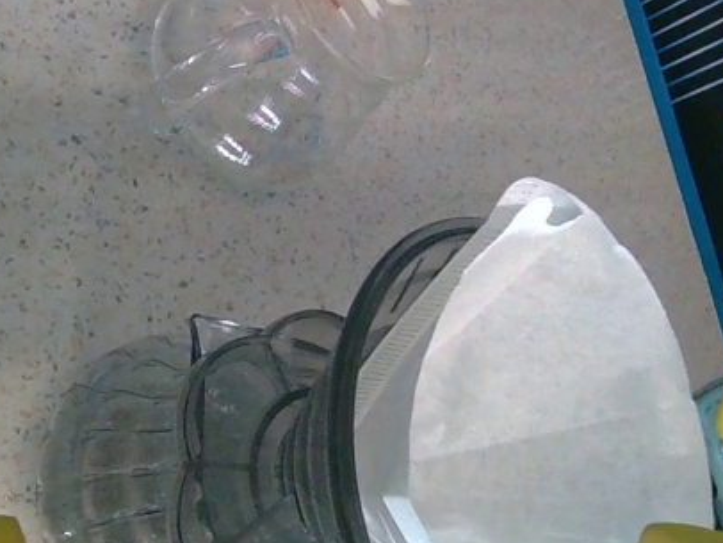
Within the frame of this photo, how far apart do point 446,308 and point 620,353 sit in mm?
58

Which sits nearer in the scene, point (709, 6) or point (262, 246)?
point (262, 246)

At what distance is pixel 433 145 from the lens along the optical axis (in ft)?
1.449

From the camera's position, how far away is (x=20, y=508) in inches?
9.12

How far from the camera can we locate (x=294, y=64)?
275mm

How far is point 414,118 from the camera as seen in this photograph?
17.17 inches

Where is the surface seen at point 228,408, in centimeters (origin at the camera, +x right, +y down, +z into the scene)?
(-3.7, 3.8, 18.8)

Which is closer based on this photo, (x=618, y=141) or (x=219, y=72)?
(x=219, y=72)

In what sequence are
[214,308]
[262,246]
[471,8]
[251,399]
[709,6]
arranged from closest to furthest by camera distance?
1. [251,399]
2. [214,308]
3. [262,246]
4. [471,8]
5. [709,6]

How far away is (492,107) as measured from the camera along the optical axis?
0.498m

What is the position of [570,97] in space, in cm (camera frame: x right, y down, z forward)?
(16.9, -14.1, 58.0)

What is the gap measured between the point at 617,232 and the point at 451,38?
21.1 cm

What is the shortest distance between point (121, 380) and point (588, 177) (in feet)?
1.421

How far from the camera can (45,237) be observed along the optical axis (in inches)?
10.36

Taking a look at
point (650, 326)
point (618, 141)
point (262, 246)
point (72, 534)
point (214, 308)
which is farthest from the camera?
point (618, 141)

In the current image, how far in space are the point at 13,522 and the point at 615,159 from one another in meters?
0.592

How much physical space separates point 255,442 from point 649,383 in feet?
0.330

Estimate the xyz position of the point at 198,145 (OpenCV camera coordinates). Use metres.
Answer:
(-0.075, -0.058, 0.319)

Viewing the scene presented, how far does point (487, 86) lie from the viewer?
0.501m

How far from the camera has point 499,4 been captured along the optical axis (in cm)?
54.1

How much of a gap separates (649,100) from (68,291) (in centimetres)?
59.4

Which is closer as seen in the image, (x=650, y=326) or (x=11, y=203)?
(x=650, y=326)

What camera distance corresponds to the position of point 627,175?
61.4 cm
